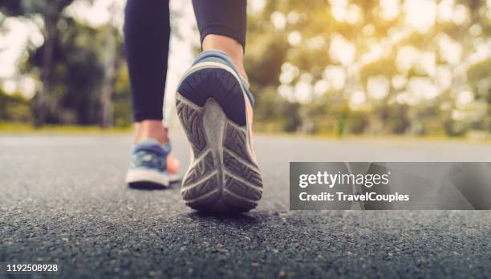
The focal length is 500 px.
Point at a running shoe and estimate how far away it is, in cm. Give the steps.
Pixel: (217, 137)
Edge pixels: (209, 50), (227, 211)
Span in the image = sqrt((227 - 209)^2 + (211 - 50)^2) = 162 px
True span ≈ 22.0 cm
Depth = focal length * true span / span in the image = 500 * 22.0 / 162 = 67.9 cm
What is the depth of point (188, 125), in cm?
68.1
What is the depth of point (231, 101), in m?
0.67
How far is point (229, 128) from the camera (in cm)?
67.4
